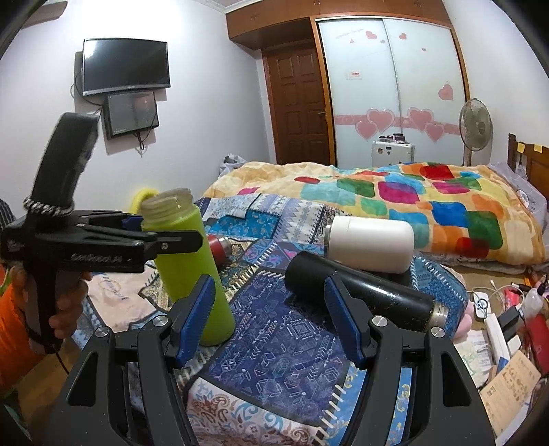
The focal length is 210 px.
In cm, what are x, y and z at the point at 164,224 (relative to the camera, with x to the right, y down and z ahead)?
(-8.7, -0.3, 16.4)

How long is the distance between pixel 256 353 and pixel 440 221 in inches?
25.65

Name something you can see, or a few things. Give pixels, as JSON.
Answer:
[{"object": "black bottle", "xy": [364, 298]}]

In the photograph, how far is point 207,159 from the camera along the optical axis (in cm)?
183.8

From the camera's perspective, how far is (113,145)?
1002 mm

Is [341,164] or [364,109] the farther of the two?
[341,164]

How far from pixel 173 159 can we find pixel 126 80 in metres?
0.749

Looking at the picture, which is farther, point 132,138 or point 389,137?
point 389,137

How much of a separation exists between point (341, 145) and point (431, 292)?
77.83 inches

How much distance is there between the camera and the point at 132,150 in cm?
113.9

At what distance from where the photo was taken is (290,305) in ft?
0.904

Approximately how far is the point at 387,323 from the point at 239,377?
0.592 ft

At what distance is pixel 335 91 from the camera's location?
171.1 cm

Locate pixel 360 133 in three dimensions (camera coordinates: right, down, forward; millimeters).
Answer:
(908, -932, 1810)

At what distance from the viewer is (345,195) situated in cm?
65.2

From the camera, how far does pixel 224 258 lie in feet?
1.227

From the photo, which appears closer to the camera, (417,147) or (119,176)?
(119,176)

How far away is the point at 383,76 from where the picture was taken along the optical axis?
1408mm
